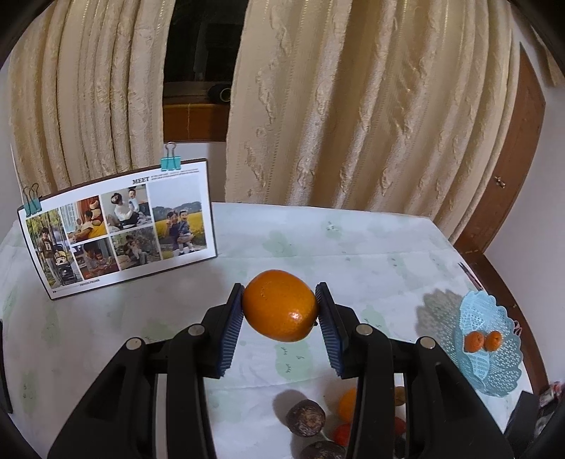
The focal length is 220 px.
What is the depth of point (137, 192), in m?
0.219
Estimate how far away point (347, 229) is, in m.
0.422
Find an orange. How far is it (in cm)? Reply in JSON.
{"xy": [279, 305], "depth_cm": 9.9}
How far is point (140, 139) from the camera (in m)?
0.403
